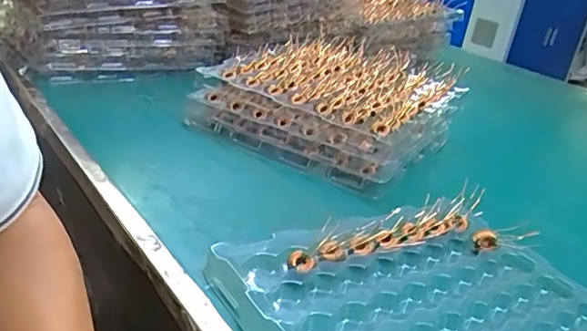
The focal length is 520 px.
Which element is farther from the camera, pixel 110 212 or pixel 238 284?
pixel 110 212

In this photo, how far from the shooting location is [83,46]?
0.760 meters

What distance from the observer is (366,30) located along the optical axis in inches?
41.39

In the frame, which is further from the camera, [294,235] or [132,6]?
[132,6]

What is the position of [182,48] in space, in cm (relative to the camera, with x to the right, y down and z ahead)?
(-18.8, -19.7, 87.7)

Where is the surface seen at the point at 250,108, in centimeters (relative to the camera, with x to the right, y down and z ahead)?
(-5.5, -7.2, 66.1)

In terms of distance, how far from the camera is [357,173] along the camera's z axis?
0.584 meters

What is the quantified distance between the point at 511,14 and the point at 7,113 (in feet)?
8.590

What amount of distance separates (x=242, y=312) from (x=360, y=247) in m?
0.130

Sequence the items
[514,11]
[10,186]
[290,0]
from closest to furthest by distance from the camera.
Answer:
1. [10,186]
2. [290,0]
3. [514,11]

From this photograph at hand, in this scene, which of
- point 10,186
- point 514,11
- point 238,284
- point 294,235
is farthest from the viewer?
point 514,11

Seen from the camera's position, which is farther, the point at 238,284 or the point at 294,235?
the point at 294,235

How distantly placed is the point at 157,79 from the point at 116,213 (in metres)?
0.430

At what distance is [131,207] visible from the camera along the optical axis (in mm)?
468

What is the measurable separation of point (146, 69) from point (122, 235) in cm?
44.8

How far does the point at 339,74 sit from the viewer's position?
0.750 m

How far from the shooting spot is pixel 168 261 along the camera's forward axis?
15.96 inches

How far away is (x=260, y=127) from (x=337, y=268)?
0.902ft

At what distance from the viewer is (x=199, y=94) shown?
26.74 inches

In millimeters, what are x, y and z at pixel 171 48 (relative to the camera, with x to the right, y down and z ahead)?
(-198, -190, 842)

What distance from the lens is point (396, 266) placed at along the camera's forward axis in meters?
0.444

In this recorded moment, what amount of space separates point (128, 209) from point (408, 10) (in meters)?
0.872

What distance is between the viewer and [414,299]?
0.408 meters
